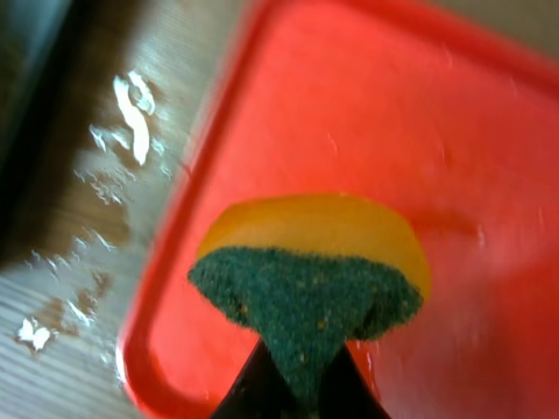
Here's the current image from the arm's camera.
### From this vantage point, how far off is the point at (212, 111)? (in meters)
approx. 0.241 m

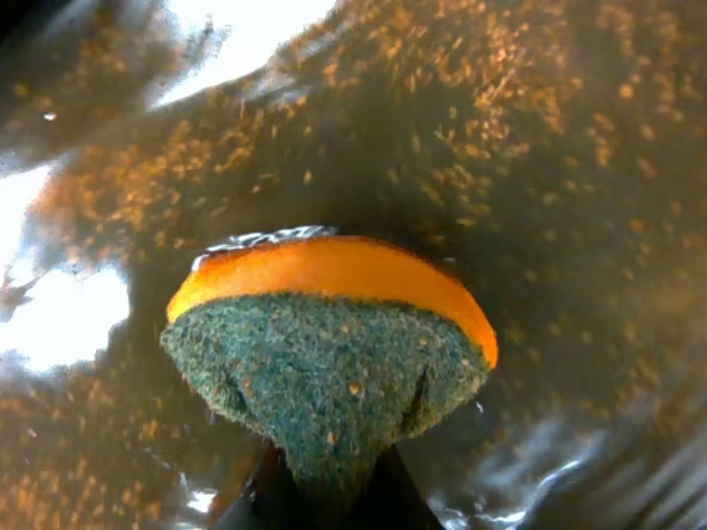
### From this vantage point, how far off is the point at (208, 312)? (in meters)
approx. 0.070 m

